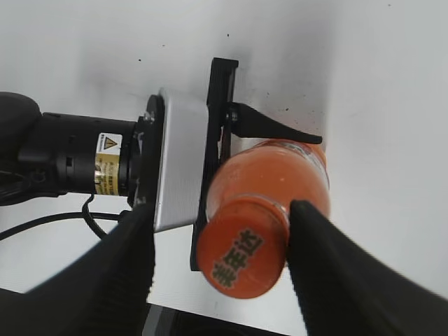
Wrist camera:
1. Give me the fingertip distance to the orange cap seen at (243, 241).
0.012 m away.
